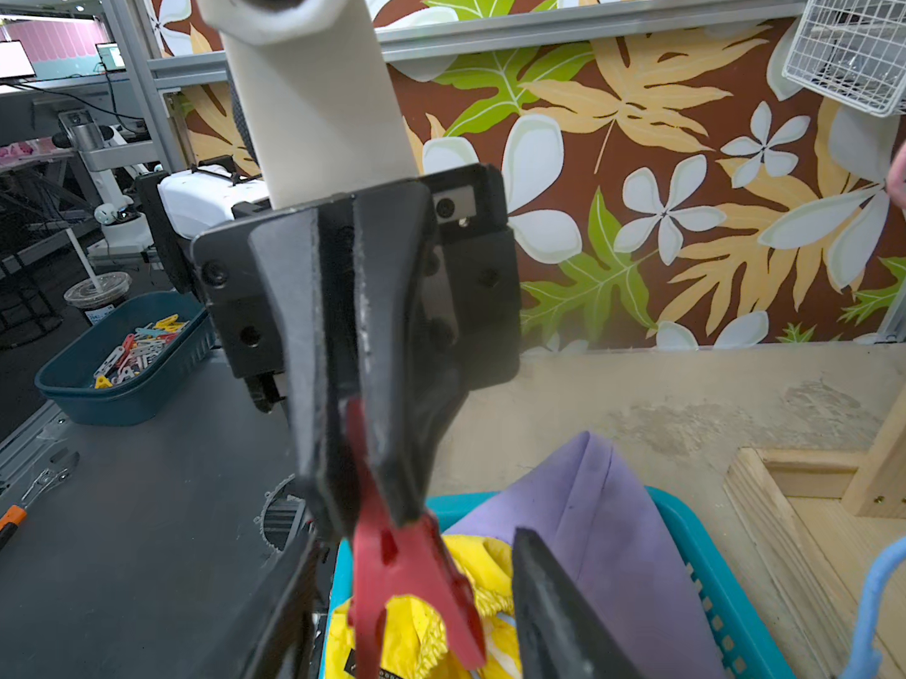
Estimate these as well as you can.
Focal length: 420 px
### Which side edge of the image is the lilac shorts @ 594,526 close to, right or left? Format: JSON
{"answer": "right"}

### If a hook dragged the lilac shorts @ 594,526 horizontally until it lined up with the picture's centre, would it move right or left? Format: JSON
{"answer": "left"}

